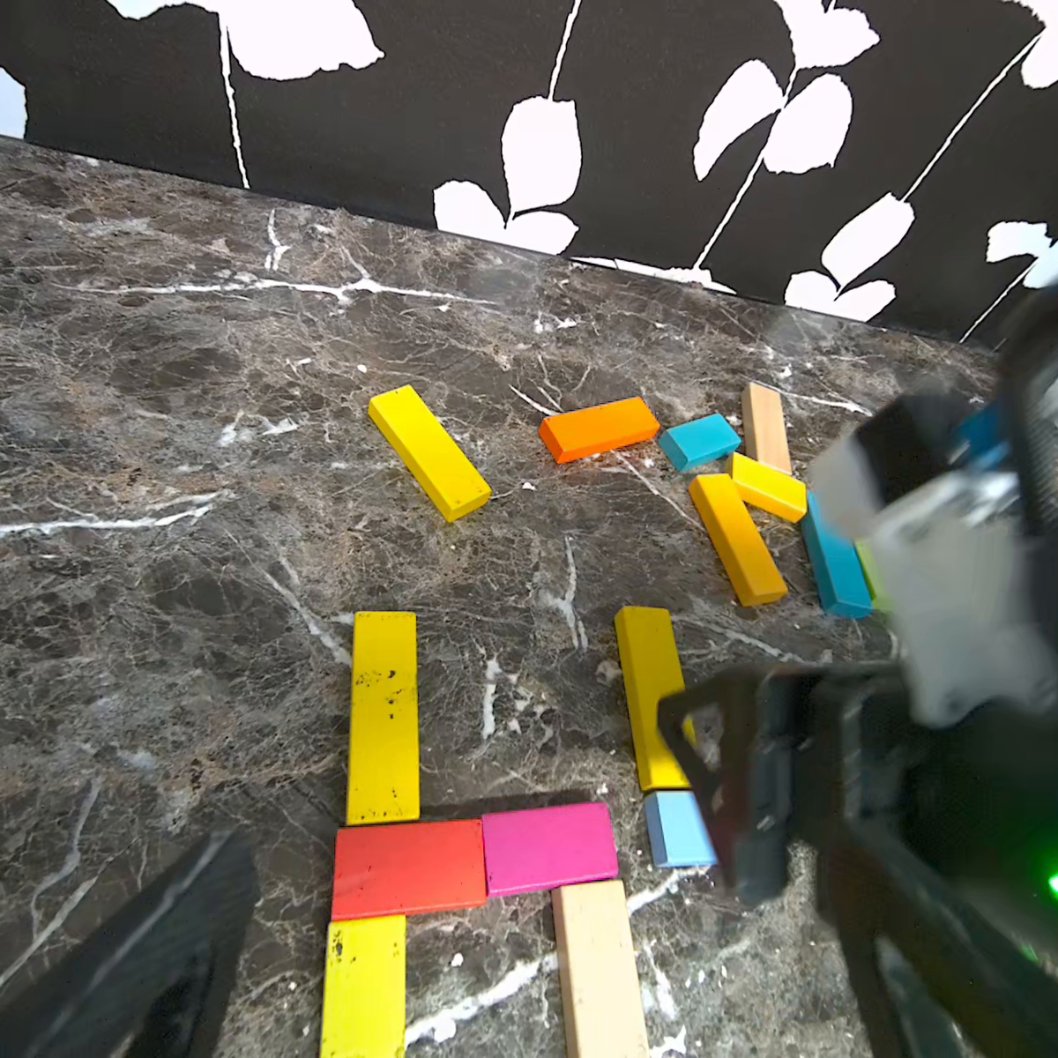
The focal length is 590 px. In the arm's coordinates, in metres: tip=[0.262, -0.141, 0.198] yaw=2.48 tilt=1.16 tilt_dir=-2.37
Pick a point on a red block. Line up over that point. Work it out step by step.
Red block: pixel (408, 868)
Where the gripper would land: (395, 946)
Error right in the image: about 0.002 m
Error up in the image: about 0.024 m
Image right, in the arm's axes = (cos(yaw), sin(yaw)) = (cos(2.48), sin(2.48)) = (-0.789, 0.614)
Image up, in the arm's axes = (-sin(yaw), cos(yaw)) = (-0.614, -0.789)
Move = error right * image right + error up * image up = 0.002 * (-0.789, 0.614) + 0.024 * (-0.614, -0.789) = (-0.016, -0.018) m
New position = tip + move = (0.262, -0.141) + (-0.016, -0.018) = (0.246, -0.159) m
Length of the move = sqrt((-0.016)^2 + (-0.018)^2) = 0.024 m
Lined up before moving (within 0.02 m)? 0.024 >= 0.02, so no
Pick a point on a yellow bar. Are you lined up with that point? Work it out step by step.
Yellow bar: pixel (402, 416)
Where the gripper would land: (395, 946)
Error right in the image: about -0.033 m
Error up in the image: about 0.252 m
Image right, in the arm's axes = (cos(yaw), sin(yaw)) = (cos(2.48), sin(2.48)) = (-0.789, 0.614)
Image up, in the arm's axes = (-sin(yaw), cos(yaw)) = (-0.614, -0.789)
Move = error right * image right + error up * image up = -0.033 * (-0.789, 0.614) + 0.252 * (-0.614, -0.789) = (-0.129, -0.219) m
New position = tip + move = (0.262, -0.141) + (-0.129, -0.219) = (0.133, -0.360) m
Length of the move = sqrt((-0.129)^2 + (-0.219)^2) = 0.254 m
Lined up (within 0.02 m)? 0.254 >= 0.02, so no
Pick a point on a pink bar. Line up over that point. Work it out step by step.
Pink bar: pixel (543, 846)
Where the gripper would land: (395, 946)
Error right in the image: about 0.059 m
Error up in the image: about 0.035 m
Image right, in the arm's axes = (cos(yaw), sin(yaw)) = (cos(2.48), sin(2.48)) = (-0.789, 0.614)
Image up, in the arm's axes = (-sin(yaw), cos(yaw)) = (-0.614, -0.789)
Move = error right * image right + error up * image up = 0.059 * (-0.789, 0.614) + 0.035 * (-0.614, -0.789) = (-0.068, 0.009) m
New position = tip + move = (0.262, -0.141) + (-0.068, 0.009) = (0.194, -0.132) m
Length of the move = sqrt((-0.068)^2 + 0.009^2) = 0.069 m
Lined up before moving (within 0.02 m)? 0.069 >= 0.02, so no
